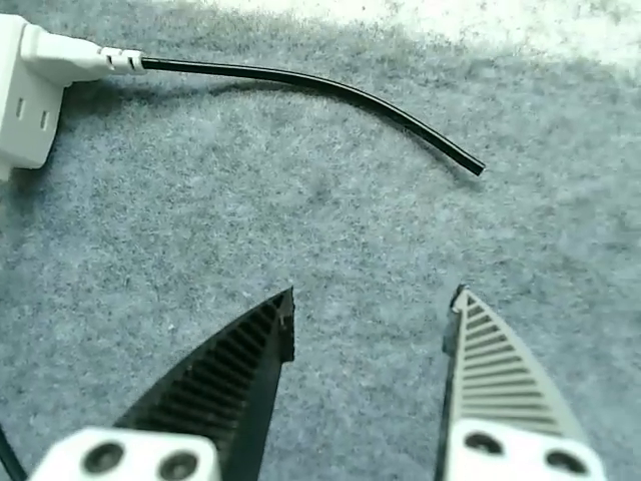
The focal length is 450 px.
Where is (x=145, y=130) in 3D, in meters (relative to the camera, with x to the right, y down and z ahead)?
(-0.066, -0.042, 0.173)

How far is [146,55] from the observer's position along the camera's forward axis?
17.6cm

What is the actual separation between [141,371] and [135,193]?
66 millimetres

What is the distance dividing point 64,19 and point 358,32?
11.8 centimetres

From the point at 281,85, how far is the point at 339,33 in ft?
0.09

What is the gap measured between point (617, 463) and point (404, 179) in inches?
4.50

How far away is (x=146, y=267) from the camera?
169 mm

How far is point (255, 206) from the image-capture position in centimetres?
16.4

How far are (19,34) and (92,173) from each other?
51 millimetres

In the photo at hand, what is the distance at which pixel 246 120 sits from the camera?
0.17 m

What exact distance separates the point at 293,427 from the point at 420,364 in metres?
0.05

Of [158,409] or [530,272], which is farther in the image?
[530,272]

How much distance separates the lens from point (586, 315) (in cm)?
14.8

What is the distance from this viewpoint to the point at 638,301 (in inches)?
5.76

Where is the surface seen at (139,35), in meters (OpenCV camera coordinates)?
(-0.070, -0.080, 0.177)

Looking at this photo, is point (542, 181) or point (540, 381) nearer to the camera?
point (540, 381)

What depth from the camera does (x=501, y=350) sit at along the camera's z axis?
101mm

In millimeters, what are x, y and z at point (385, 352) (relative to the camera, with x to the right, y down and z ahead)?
(22, 38, 155)

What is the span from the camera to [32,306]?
173 millimetres

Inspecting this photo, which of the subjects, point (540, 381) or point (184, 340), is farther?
point (184, 340)

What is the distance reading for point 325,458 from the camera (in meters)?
0.15

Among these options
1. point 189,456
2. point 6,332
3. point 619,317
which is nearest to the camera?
point 189,456

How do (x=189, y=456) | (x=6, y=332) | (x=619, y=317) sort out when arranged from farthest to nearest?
1. (x=6, y=332)
2. (x=619, y=317)
3. (x=189, y=456)
